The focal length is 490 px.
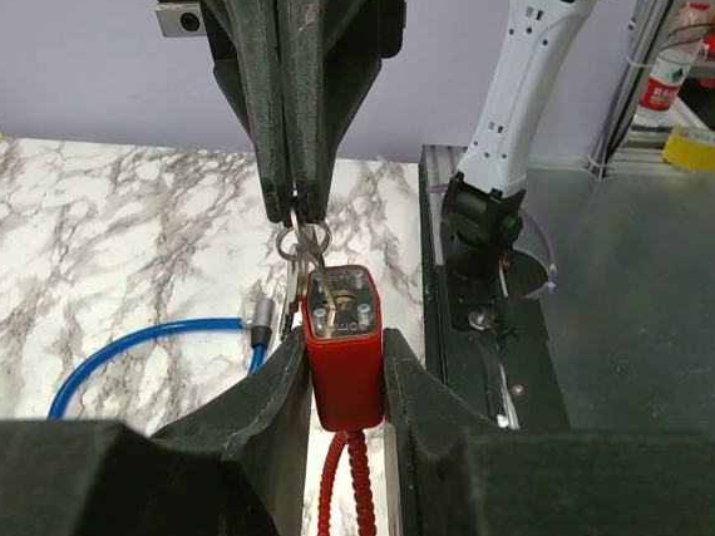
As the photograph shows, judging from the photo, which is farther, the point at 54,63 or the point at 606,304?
the point at 54,63

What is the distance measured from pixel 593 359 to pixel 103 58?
32.76 inches

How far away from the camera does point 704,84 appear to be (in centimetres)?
123.2

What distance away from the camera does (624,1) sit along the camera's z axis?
68.5 cm

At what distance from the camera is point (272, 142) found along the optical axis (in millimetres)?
102

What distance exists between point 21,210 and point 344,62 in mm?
745

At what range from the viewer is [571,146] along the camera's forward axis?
0.844 meters

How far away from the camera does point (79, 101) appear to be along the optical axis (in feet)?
2.745

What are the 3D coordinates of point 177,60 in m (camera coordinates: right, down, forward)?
(-0.282, -0.324, 0.780)

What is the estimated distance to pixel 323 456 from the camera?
1.516 feet

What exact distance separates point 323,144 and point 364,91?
4.5 centimetres

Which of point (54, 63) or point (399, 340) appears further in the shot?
point (54, 63)

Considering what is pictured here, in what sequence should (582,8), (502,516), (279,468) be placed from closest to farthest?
(502,516) < (279,468) < (582,8)

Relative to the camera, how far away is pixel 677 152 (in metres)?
0.853

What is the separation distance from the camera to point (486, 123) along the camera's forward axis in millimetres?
499

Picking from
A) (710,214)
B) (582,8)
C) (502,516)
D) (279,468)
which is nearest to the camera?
(502,516)

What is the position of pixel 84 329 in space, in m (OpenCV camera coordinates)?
(-0.311, 0.070, 0.564)

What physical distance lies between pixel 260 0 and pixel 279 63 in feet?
0.041

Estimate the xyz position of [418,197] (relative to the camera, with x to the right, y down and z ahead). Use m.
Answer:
(0.095, -0.109, 0.769)

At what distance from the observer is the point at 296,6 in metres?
0.101

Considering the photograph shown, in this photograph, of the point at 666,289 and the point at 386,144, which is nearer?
the point at 666,289

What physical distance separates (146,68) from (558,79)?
0.653 m

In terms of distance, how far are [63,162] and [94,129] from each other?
0.323ft
